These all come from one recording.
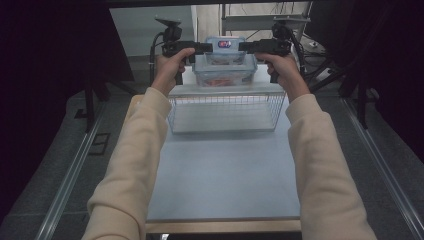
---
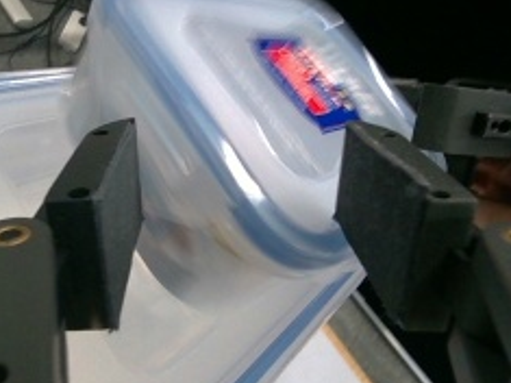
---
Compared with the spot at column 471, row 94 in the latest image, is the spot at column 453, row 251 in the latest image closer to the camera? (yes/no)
yes
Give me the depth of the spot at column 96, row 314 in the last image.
8.4 centimetres
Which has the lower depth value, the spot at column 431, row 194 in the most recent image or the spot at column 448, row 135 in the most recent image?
the spot at column 431, row 194 in the most recent image
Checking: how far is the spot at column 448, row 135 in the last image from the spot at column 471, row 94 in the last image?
1.6 centimetres
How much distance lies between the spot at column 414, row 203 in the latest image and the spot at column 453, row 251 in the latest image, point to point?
1.1 centimetres
